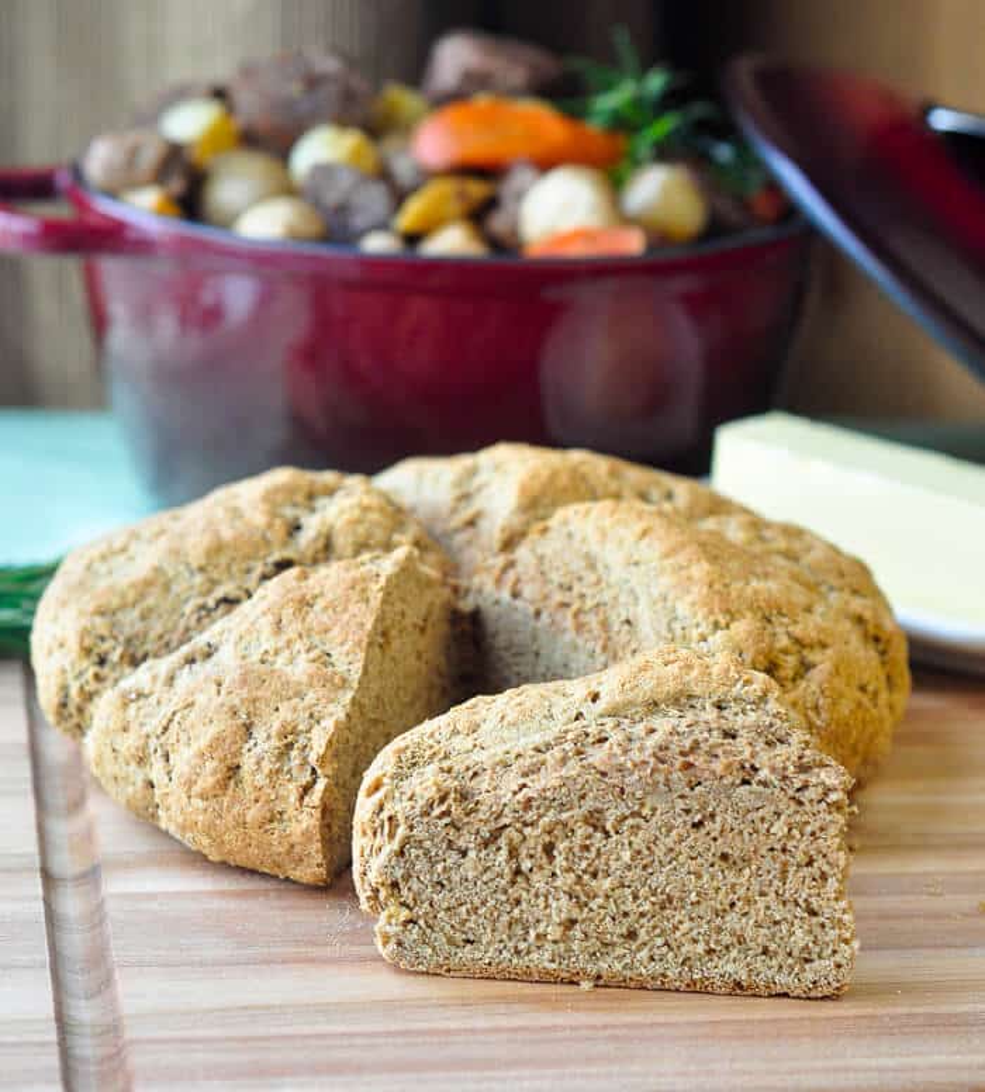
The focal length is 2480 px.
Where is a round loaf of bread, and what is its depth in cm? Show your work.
Location: (659, 584)
Endpoints: (376, 479), (908, 673)
Size in the image = √((908 − 376)² + (673 − 479)²) = 566 px
True size ≈ 15.1 cm
Distance = focal length × true size ÷ size in the image = 2480 × 15.1 ÷ 566 = 66.2 cm
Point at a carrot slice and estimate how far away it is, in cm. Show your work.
Location: (510, 135)
Endpoints: (414, 132), (622, 141)
Size in the image = √((622 − 414)² + (141 − 132)²) = 208 px
True size ≈ 6.8 cm
Distance = focal length × true size ÷ size in the image = 2480 × 6.8 ÷ 208 = 81.1 cm
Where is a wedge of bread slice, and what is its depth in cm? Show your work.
Location: (615, 837)
Endpoints: (353, 829), (843, 842)
Size in the image = √((843 − 353)² + (842 − 829)²) = 490 px
True size ≈ 11.5 cm
Distance = focal length × true size ÷ size in the image = 2480 × 11.5 ÷ 490 = 58.2 cm
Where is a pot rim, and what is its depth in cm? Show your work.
Location: (412, 259)
Endpoints: (58, 186), (806, 237)
Size in the image = √((806 − 58)² + (237 − 186)²) = 750 px
True size ≈ 23.4 cm
Distance = focal length × true size ÷ size in the image = 2480 × 23.4 ÷ 750 = 77.4 cm
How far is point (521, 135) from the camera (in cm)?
80.3
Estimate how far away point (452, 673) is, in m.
0.67
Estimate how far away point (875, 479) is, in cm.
73.4
